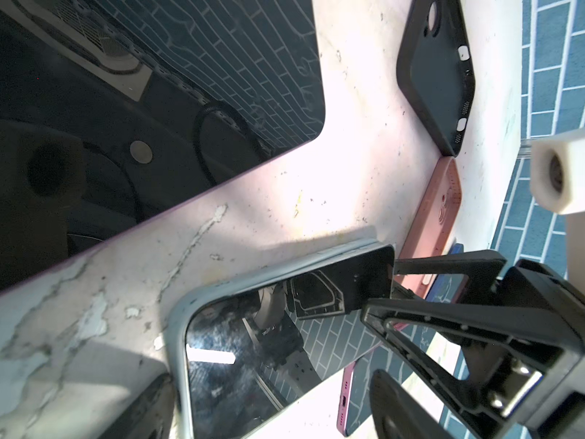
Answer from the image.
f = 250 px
[request] Of the two, the spot at pixel x=487, y=273 and the spot at pixel x=360, y=371, which is closest to the camera?
[reply] spot at pixel x=487, y=273
[request] Tell me the distance from the viewpoint to the spot at pixel x=146, y=144. In meters, please.
[reply] 0.074
[request] Which object, the spot at pixel x=526, y=344 or the spot at pixel x=528, y=54, has more distance to the camera?
[reply] spot at pixel x=528, y=54
